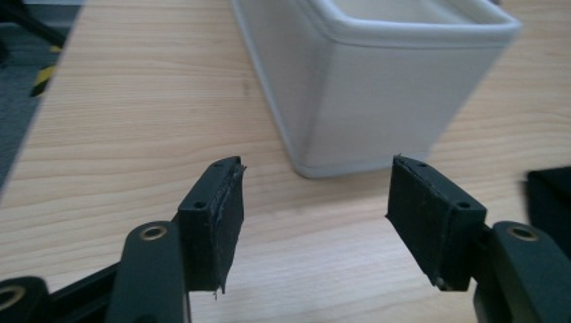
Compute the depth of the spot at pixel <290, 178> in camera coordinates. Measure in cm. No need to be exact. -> 20
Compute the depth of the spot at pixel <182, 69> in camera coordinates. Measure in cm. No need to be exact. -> 26
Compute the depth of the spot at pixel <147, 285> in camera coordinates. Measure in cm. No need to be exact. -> 5
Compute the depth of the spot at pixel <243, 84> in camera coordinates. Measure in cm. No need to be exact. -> 25
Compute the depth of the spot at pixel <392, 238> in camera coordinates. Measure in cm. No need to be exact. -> 18
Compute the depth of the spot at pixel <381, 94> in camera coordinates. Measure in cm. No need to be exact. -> 16
